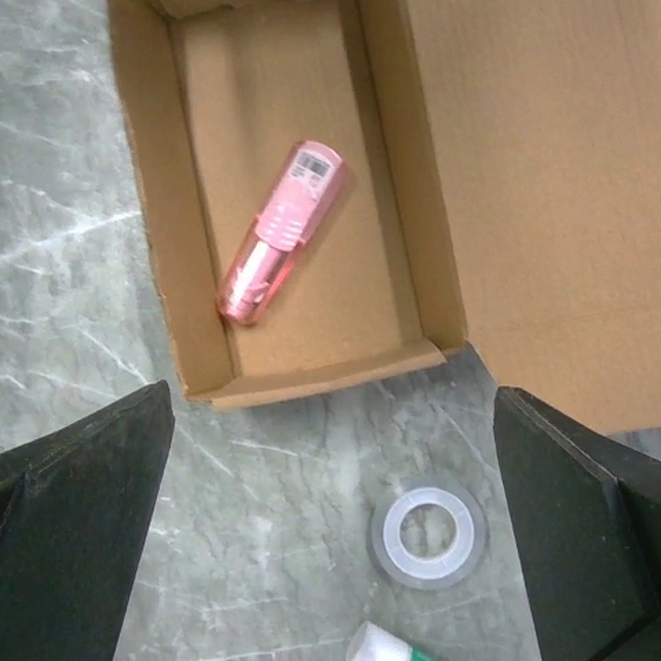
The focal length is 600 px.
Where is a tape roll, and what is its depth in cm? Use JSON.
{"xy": [433, 572], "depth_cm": 26.5}
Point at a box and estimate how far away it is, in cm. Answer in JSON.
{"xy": [591, 145], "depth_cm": 21.5}
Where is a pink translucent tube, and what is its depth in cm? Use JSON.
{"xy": [307, 186], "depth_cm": 25.7}
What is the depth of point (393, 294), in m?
0.271
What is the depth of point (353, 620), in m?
0.268
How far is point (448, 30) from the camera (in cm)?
22.2
